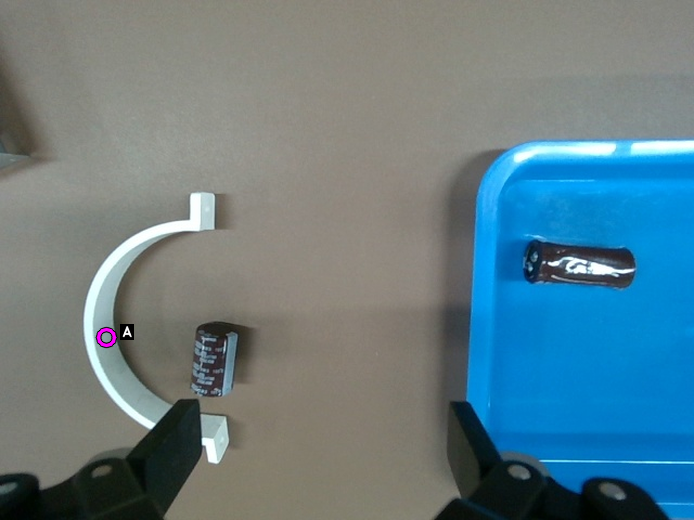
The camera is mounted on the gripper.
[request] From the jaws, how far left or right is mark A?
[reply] Left by 17.0 cm.
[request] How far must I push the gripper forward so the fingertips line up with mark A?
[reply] About 14.4 cm.
